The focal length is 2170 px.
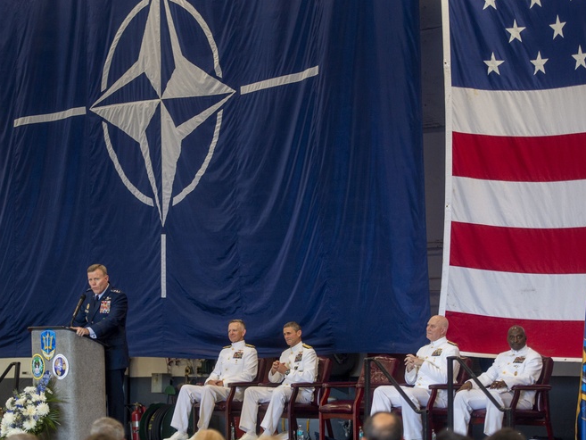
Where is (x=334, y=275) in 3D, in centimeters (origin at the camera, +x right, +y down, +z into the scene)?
(34, 45, 1762)

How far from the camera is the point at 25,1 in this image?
22.6 metres

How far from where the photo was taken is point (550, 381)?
1737cm

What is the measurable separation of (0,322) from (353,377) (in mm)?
4704

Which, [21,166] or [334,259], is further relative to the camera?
[21,166]

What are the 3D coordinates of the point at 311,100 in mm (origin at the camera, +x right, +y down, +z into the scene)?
(156, -999, 18149)

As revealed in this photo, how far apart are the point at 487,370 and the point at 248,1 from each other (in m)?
4.76

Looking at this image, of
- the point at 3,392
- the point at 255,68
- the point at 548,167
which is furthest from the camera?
the point at 3,392

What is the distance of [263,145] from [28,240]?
4180 mm

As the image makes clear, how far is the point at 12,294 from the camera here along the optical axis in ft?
72.5

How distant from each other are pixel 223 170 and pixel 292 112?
1.27m

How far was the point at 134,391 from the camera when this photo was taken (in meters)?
23.0

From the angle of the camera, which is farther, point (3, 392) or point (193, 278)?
point (3, 392)

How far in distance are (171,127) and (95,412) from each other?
590cm

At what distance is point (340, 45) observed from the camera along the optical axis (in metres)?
17.8

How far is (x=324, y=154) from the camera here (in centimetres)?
1791

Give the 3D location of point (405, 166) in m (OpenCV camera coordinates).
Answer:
(0.88, -0.42, 17.02)

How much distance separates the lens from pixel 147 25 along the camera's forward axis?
20.8 meters

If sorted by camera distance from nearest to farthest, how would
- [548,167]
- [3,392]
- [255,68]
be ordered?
[548,167] < [255,68] < [3,392]

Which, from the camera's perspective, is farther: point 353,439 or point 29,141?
point 29,141

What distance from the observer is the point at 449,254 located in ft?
53.0

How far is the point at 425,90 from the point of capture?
1902 centimetres

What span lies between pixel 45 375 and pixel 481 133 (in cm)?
379
